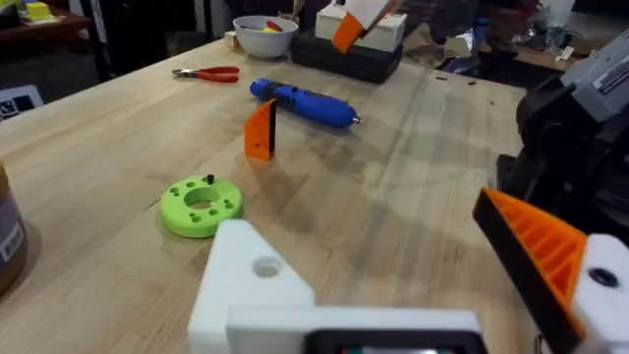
(1) Which is farther out, the surface at (181, 57) or the surface at (109, 220)?
Solution: The surface at (181, 57).
(2) Which object lies further away from the lens, the surface at (521, 44) or the surface at (146, 206)?
Solution: The surface at (521, 44).
(3) Along the viewing direction, how far away is the surface at (39, 199)?
Solution: 40.1 centimetres.
(4) What's the depth to the surface at (164, 199)?
Solution: 39.1 centimetres.
(5) What's the distance to the surface at (497, 121) from the camera position?
Solution: 69.2 centimetres.
